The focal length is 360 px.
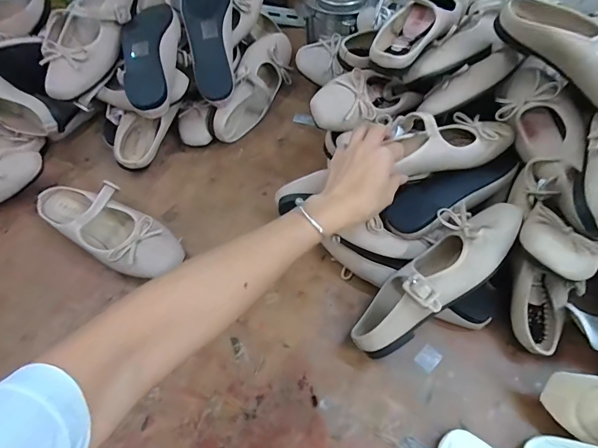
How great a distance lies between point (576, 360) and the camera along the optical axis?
0.425 meters

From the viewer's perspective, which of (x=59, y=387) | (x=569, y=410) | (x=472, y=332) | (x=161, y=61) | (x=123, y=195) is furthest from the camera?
(x=123, y=195)

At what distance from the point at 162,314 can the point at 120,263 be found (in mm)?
238

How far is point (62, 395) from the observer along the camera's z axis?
20.4cm

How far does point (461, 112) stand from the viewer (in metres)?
0.485

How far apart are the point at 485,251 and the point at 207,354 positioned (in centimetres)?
34.7

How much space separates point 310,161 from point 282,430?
1.293 feet

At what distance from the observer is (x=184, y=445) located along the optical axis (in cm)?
39.3

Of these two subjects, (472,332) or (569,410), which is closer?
(569,410)

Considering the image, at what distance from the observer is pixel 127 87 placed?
0.488m

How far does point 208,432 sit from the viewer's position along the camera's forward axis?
0.399 m

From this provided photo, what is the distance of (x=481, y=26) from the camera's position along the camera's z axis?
0.475m

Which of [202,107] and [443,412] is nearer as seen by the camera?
[443,412]

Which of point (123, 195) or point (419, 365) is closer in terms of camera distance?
point (419, 365)

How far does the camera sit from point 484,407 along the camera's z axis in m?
0.404

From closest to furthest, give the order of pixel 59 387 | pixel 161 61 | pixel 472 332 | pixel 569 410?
1. pixel 59 387
2. pixel 569 410
3. pixel 472 332
4. pixel 161 61

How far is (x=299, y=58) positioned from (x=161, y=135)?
272mm

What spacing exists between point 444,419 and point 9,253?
618mm

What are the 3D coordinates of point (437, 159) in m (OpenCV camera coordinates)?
(0.171, -0.079, 0.440)

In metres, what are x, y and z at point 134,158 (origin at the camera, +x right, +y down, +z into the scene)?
(-0.251, -0.100, 0.559)

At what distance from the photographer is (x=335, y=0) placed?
25.20 inches

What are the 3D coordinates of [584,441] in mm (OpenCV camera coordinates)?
(291, 221, 358)

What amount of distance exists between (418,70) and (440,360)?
1.211 feet
